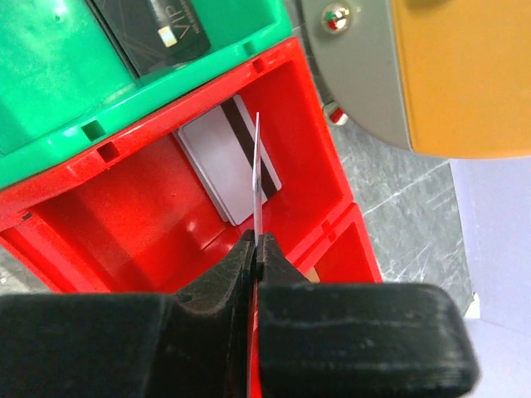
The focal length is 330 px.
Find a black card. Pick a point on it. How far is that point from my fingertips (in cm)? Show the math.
Where the fingertips would meet: at (264, 233), depth: about 14.9 cm
Black card: at (155, 35), depth: about 20.5 cm
Forward = object depth - fingertip depth = 20.5 - 14.9 = 5.6 cm
Right of the fingertips: about -7.0 cm
Down from the fingertips: about -11.9 cm
Total distance = sqrt(forward^2 + right^2 + down^2) = sqrt(5.6^2 + (-7.0)^2 + (-11.9)^2) = 14.9 cm
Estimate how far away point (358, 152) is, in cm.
36.1
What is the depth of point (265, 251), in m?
0.114
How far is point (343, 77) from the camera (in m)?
0.264
